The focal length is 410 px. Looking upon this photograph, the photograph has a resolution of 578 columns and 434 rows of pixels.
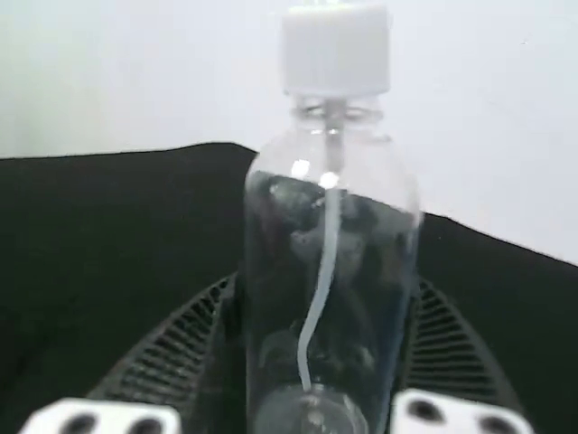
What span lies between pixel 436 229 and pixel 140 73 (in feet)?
1.56

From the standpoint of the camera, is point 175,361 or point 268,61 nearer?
point 175,361

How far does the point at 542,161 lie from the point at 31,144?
3.238 ft

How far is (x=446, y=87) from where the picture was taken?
32.5cm

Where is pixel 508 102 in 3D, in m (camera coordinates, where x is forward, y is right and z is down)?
(0.300, 0.163, -0.080)

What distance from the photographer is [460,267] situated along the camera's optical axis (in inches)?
9.81

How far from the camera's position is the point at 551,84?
28.0 cm

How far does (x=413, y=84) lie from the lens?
13.46 inches

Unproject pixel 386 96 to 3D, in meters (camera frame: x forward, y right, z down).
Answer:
(0.357, 0.090, -0.102)

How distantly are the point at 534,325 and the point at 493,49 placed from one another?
0.20m

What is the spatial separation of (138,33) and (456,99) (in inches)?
17.29

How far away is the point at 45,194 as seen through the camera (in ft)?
0.91

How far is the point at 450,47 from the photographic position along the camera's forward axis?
317 mm

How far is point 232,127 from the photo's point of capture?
48.8 centimetres

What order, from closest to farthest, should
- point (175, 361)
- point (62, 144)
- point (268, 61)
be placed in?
point (175, 361) < point (268, 61) < point (62, 144)

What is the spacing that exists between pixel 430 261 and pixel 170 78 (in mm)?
430

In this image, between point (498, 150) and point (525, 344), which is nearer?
point (525, 344)

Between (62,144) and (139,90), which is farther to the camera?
(62,144)

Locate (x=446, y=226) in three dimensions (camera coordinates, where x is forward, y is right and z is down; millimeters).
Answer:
(301, 119, 10)

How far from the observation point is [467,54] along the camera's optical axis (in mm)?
311

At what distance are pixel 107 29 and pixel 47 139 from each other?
355 millimetres

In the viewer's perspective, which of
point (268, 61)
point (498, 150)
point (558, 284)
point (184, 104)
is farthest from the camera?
point (184, 104)

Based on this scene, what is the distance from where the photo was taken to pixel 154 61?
55.4cm
